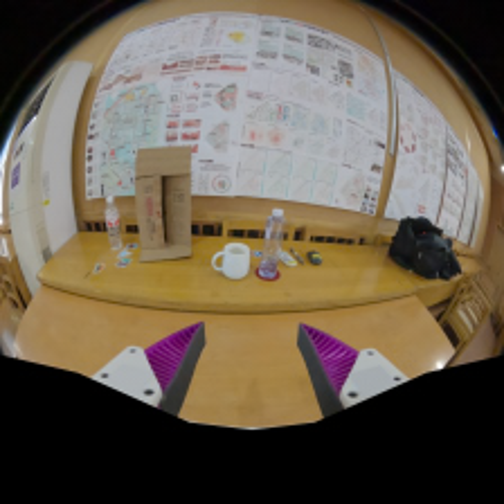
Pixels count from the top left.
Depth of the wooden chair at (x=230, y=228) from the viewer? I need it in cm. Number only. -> 93.5
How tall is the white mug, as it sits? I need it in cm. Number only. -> 14.3
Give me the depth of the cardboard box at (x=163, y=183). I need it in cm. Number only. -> 67.1
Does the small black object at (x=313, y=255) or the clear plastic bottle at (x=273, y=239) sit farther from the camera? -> small black object
